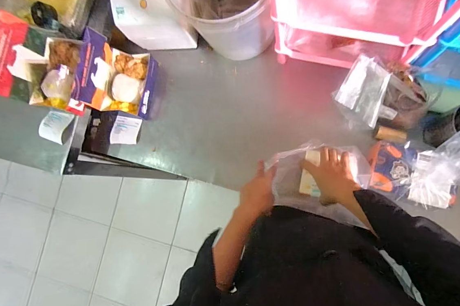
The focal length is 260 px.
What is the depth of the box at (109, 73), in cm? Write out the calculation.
Edge pixels: (76, 65), (157, 83)
Actual size ≈ 21.8 cm
Size in pixels = √((157 − 76)² + (83 − 65)²) = 83 px
Distance = focal length × actual size / size in pixels = 260 × 21.8 / 83 = 68.3 cm
